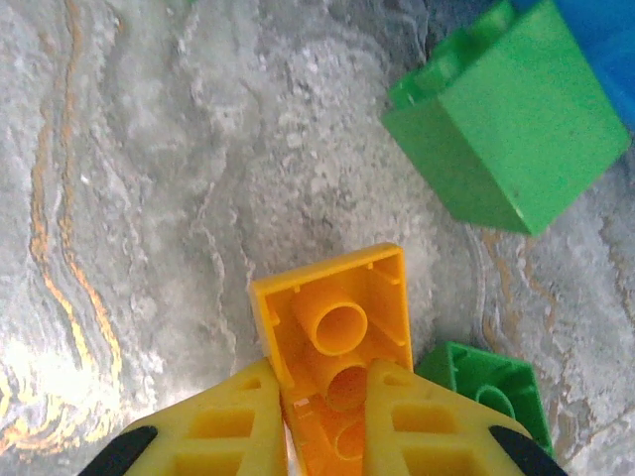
(1) please estimate depth for the orange-yellow lego at (337, 317)
Solution: 8.7 cm
(2) Looking at this photo, what's the depth of point (566, 148)?
Solution: 8.3 cm
(3) Tell me how far into the scene point (235, 237) sits, measured from the camera.
Solution: 10.1 cm
(4) In this picture, how far from the camera is point (396, 318)?
Solution: 8.7 cm
(5) Give the depth of point (460, 148) relative to the camera.
Solution: 8.3 cm
(6) Tell me the distance from the viewpoint to point (21, 125).
Solution: 8.7 cm
(7) What's the camera depth reading for point (6, 258)?
Solution: 9.0 cm
(8) Where along the depth axis is point (115, 36), counting from the camera?
Solution: 8.8 cm
